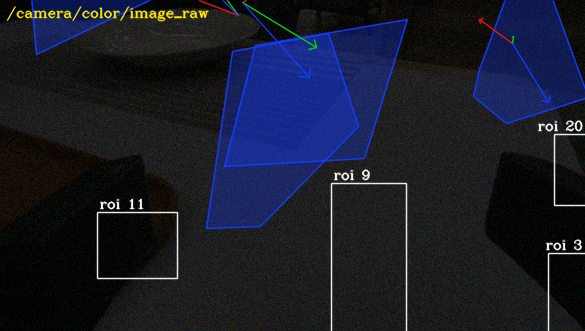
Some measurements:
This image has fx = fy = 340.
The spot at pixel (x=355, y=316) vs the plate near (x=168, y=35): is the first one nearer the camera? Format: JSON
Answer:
{"answer": true}
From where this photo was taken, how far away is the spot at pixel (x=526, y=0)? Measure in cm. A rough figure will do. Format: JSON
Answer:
{"answer_cm": 122}
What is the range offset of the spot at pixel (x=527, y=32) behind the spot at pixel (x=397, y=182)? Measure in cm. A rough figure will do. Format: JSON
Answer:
{"answer_cm": 105}
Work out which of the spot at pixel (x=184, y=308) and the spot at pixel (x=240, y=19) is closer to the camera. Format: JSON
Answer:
{"answer": "spot at pixel (x=184, y=308)"}
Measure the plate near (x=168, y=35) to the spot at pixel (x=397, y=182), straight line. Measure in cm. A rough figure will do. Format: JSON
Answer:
{"answer_cm": 39}
